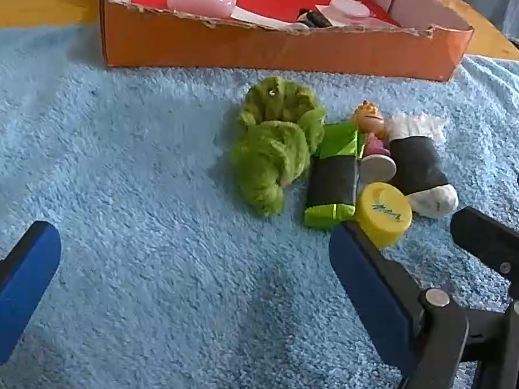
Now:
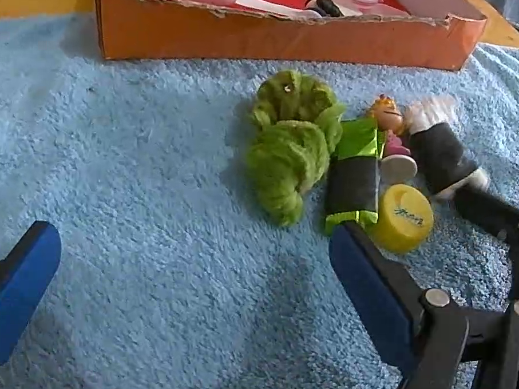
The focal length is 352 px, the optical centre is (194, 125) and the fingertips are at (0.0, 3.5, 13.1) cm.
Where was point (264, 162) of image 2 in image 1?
[248, 157]
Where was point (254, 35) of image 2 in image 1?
[245, 45]
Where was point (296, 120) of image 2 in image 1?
[278, 120]
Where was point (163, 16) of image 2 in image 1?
[160, 26]
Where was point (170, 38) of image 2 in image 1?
[168, 48]
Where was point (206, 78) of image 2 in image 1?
[200, 84]
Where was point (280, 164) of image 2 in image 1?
[262, 159]
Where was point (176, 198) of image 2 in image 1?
[167, 190]
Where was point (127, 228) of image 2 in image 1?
[121, 215]
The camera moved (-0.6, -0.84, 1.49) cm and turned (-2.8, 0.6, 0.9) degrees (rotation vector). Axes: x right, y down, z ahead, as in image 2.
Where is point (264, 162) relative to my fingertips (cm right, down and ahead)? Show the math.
Same point in image 1: (248, 157)
Lens distortion: small
With the camera's turn undone = (248, 157) rotated by (2.8, -0.6, -0.9) degrees = (244, 139)
Disparity in y = 139 - 162 = -23 px
Pixels from centre = 139 - 125 = 14 px
Depth = (focal length * move down - pixels from centre * move ahead) / disparity = (352 * (-0.84) - 14 * 1.49) / (-23) = (-295.68 - 20.86) / (-23) = -316.54 / (-23) = 13.8 cm
Right of the camera = (x - centre x) * depth / focal length = (264 - 194) * 13.8 / 352 = 2.7 cm
Down from the camera = (y - centre y) * depth / focal length = (162 - 125) * 13.8 / 352 = 1.5 cm
From the fingertips = (right, down, depth) - fingertips = (2.7, 1.5, 13.8) - (0.0, 3.5, 13.1) = (2.7, -2.0, 0.7) cm
If I closed now, would that point be between the fingertips? maybe
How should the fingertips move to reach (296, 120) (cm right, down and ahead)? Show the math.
Same point in image 1: (278, 120)
Lens distortion: small
With the camera's turn undone = (278, 120) rotated by (2.8, -0.6, -0.9) degrees = (274, 102)
Disparity in x = 274 - 296 = -22 px
Pixels from centre = 274 - 194 = 80 px
Depth = (focal length * move right - pixels from centre * move ahead) / disparity = (352 * (-0.6) - 80 * 1.49) / (-22) = (-211.2 - 119.2) / (-22) = -330.4 / (-22) = 15.0 cm
Right of the camera ~ 4.5 cm
Down from the camera ~ -0.2 cm
From the fingertips = (right, down, depth) - fingertips = (4.5, -0.2, 15.0) - (0.0, 3.5, 13.1) = (4.5, -3.7, 1.9) cm
If I closed now, would that point be between the fingertips? no
